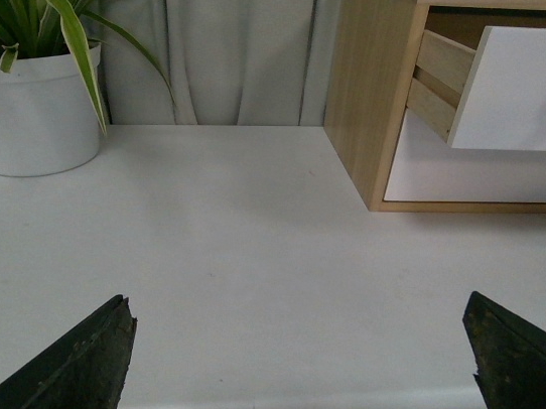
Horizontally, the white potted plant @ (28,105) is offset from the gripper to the left.
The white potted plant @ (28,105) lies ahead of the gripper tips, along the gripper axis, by 36.3 cm.
